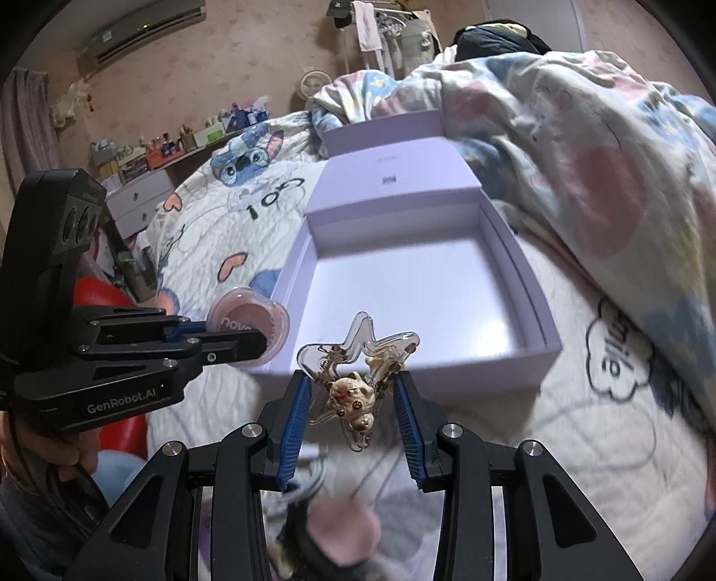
### Can you tell if the small cat charm at (351, 396) is closer to the camera than the compact at (251, 322)? Reply YES or NO.
YES.

### How far from the camera would you say the spot at pixel (459, 330) is?
230 millimetres.

### what depth is the spot at pixel (509, 115) at
278 millimetres.

### what's the real distance the small cat charm at (351, 396) to the compact at (251, 322)
85 millimetres.

### How much distance separates the camera from the spot at pixel (544, 369)?
154 millimetres.

### Which one is more in the foreground, the spot at pixel (386, 77) or the spot at pixel (231, 293)?
The spot at pixel (231, 293).

